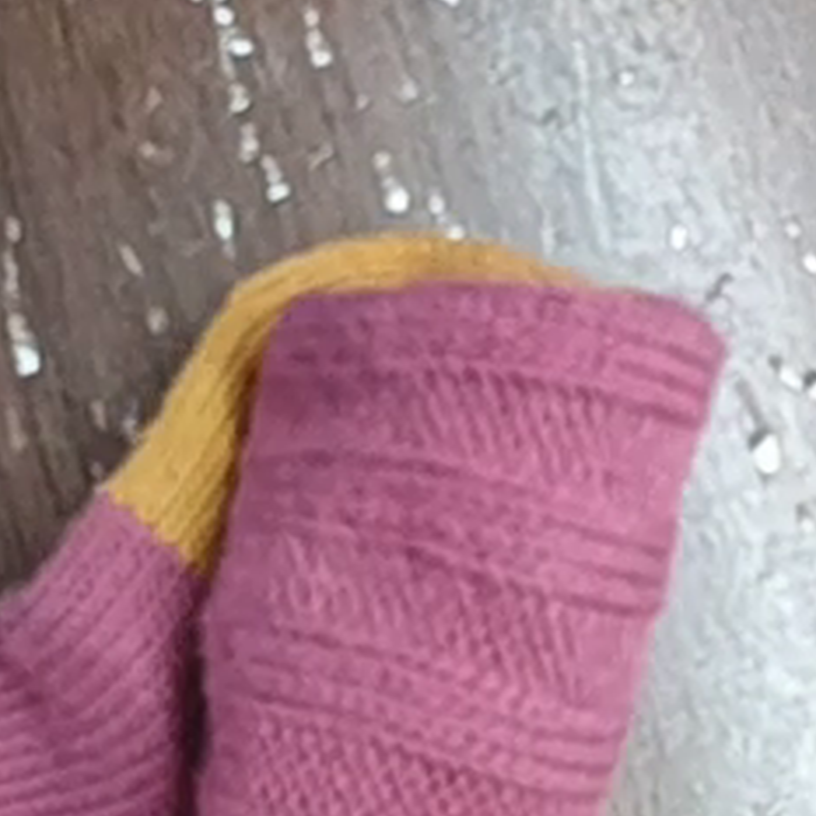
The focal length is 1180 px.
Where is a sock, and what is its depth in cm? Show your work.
Pixel: (432, 607)
Opposite edges: (206, 713), (601, 810)
Size in pixels = √((601 - 206)² + (810 - 713)²) = 407 px
Physical size ≈ 2.7 cm
Depth = focal length · physical size / size in pixels = 1180 · 2.7 / 407 = 7.8 cm
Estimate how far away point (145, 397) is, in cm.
10.6
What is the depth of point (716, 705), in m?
0.107
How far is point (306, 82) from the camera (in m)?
0.110
